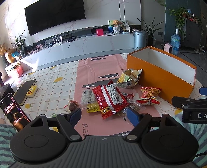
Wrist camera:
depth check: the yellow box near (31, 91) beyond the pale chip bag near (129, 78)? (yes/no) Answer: yes
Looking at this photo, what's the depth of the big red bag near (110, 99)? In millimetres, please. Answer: The estimated depth of the big red bag near (110, 99) from the camera is 298 mm.
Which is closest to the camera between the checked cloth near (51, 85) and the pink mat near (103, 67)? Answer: Comparing the checked cloth near (51, 85) and the pink mat near (103, 67), the smaller distance from the camera belongs to the checked cloth.
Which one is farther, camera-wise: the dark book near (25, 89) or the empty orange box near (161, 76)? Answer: Measured from the camera, the farther of the dark book near (25, 89) and the empty orange box near (161, 76) is the dark book.
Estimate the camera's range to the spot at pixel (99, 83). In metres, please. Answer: Seen from the camera, the spot at pixel (99, 83) lies at a depth of 0.444 m.
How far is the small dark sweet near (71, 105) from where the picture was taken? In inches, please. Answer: The small dark sweet near (71, 105) appears at a camera distance of 12.5 in.
